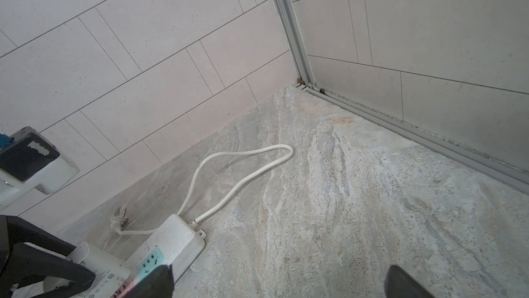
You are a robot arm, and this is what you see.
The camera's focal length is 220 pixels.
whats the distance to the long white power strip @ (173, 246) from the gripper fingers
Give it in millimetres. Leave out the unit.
258

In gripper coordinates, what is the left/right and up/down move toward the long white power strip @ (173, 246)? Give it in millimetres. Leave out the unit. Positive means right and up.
[-142, -155]

